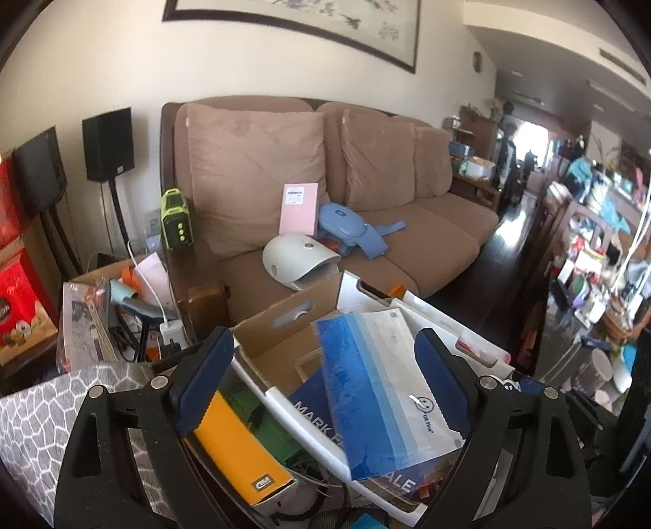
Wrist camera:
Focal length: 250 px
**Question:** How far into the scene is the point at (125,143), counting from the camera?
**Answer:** 0.552m, roughly.

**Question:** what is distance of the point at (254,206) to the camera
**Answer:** I'd estimate 0.762m.

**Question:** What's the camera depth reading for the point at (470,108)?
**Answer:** About 2.152m from the camera.

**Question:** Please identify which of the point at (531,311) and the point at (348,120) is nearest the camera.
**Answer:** Going with the point at (348,120).

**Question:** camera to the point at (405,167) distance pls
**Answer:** 1.287m from the camera.

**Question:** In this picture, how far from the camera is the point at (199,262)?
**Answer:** It's 0.448m away.

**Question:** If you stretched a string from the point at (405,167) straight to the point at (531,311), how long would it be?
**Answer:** About 1.219m apart.

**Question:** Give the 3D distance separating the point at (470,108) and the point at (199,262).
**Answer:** Close to 3.159m.

